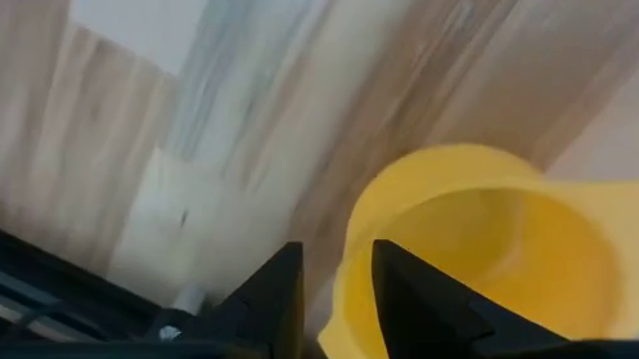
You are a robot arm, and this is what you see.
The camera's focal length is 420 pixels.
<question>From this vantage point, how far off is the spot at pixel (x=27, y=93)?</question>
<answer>0.150m</answer>
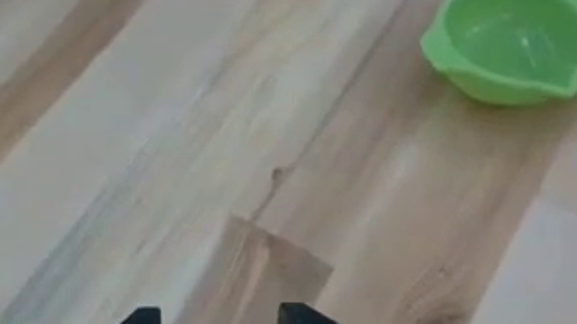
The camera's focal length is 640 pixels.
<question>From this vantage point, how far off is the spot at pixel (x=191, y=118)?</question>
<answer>0.255m</answer>
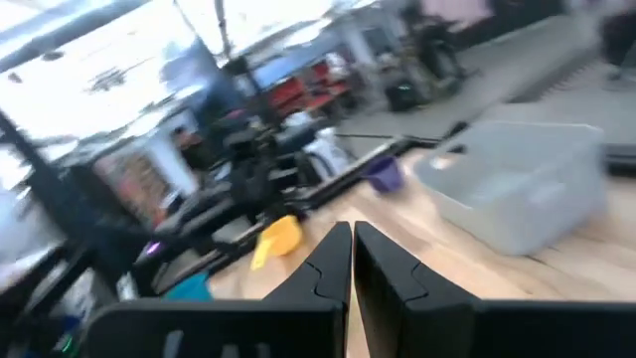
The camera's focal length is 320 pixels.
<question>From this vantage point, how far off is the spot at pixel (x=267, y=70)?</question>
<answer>5.043m</answer>
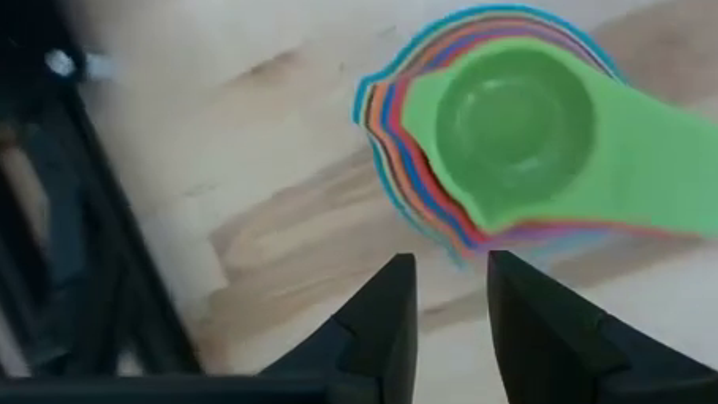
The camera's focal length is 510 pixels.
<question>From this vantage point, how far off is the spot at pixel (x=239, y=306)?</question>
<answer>0.258m</answer>
